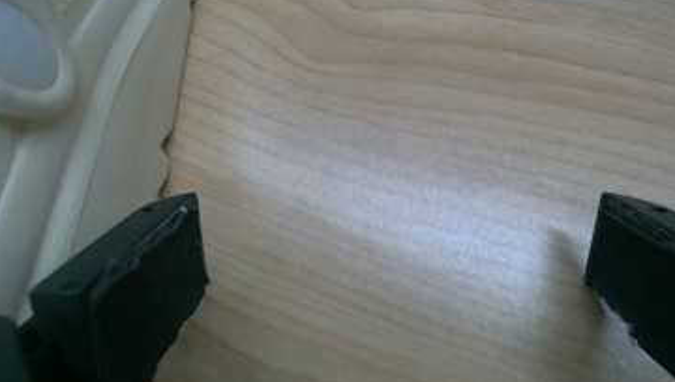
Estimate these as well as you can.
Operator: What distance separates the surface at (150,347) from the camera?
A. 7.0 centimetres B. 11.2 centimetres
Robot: A. 7.0 centimetres
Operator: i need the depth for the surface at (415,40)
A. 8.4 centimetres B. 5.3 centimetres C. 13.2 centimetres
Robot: C. 13.2 centimetres
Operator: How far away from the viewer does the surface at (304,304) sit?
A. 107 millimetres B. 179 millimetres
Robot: A. 107 millimetres
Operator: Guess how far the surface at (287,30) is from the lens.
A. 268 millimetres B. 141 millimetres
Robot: B. 141 millimetres
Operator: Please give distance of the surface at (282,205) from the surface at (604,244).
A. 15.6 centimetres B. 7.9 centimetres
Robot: B. 7.9 centimetres
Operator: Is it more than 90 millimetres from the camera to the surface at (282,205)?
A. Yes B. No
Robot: A. Yes
